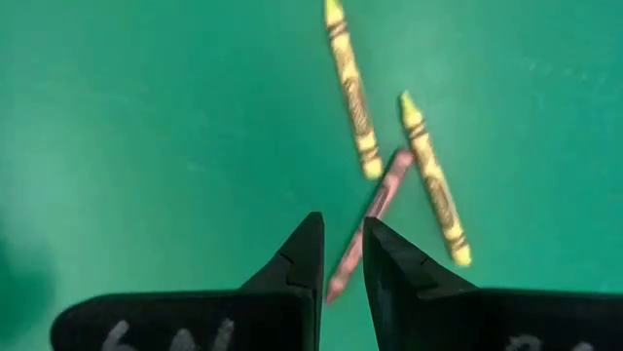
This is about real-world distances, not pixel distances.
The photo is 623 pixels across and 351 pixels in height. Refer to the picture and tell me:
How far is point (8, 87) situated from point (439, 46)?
0.775ft

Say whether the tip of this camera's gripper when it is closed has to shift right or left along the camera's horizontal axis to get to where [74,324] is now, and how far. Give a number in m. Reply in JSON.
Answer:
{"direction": "left", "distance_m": 0.039}

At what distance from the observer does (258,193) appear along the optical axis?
17.9cm

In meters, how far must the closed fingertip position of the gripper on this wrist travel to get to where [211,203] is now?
0.099

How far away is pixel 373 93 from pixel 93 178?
0.165 metres

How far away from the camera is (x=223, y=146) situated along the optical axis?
0.176 metres

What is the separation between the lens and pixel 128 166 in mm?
177

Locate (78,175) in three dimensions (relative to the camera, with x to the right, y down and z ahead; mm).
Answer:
(-136, -1, 179)

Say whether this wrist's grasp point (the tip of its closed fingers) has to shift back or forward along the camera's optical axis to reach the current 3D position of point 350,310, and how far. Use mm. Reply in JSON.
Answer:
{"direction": "forward", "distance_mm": 73}

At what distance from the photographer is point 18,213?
0.184m

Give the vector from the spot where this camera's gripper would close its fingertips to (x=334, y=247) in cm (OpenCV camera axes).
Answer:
(0.0, 2.1, 7.0)

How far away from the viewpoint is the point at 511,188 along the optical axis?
17.5 centimetres

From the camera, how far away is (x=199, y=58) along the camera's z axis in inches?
6.52

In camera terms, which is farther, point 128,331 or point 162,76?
point 162,76

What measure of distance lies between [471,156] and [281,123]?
10.6 cm

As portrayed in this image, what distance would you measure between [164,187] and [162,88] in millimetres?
55

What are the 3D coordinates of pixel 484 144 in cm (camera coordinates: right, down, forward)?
(9.3, -1.8, 17.3)

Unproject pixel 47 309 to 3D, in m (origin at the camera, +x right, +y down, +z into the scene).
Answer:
(-0.163, 0.080, 0.190)

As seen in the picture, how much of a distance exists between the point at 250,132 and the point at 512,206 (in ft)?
0.500

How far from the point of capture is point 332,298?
18.0 cm

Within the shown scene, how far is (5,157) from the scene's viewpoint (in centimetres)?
18.0

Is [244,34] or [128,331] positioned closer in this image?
[128,331]

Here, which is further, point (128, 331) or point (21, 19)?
point (21, 19)

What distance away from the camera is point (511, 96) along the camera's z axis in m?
0.169
